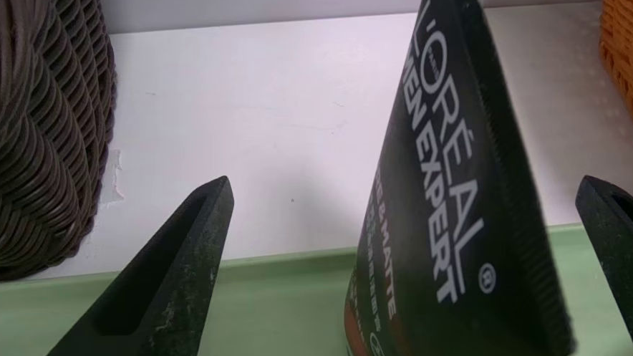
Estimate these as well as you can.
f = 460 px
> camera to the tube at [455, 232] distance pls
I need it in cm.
It's roughly 6.7 cm from the lens.
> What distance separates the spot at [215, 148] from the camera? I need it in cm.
The depth is 23.6 cm.
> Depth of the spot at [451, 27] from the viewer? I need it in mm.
72 mm, roughly.
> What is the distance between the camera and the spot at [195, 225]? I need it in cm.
The depth is 10.1 cm.
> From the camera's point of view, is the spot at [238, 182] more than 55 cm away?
Nope
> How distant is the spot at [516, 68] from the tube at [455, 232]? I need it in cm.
Straight line: 21.8 cm.
